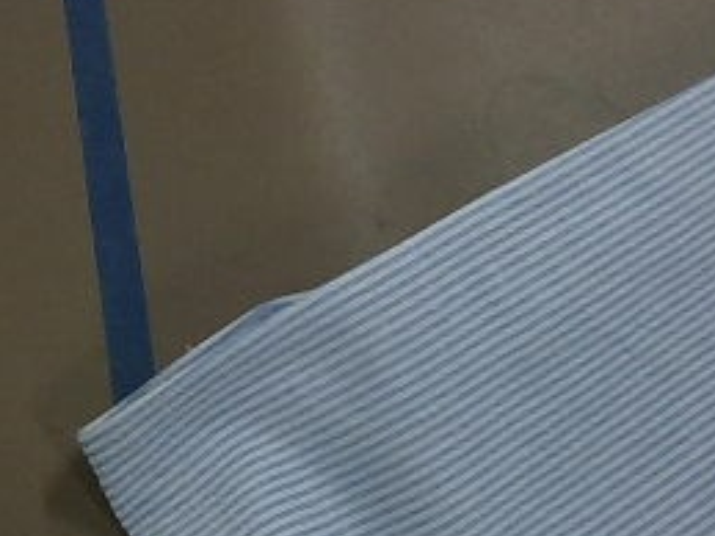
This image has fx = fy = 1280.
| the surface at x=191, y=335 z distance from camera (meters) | 0.29 |
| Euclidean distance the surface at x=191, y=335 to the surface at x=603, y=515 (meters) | 0.10 |
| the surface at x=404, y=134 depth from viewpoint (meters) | 0.32 |
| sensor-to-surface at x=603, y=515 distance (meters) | 0.28 |
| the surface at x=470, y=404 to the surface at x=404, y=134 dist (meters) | 0.08 |
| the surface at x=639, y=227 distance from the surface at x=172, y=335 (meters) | 0.11 |
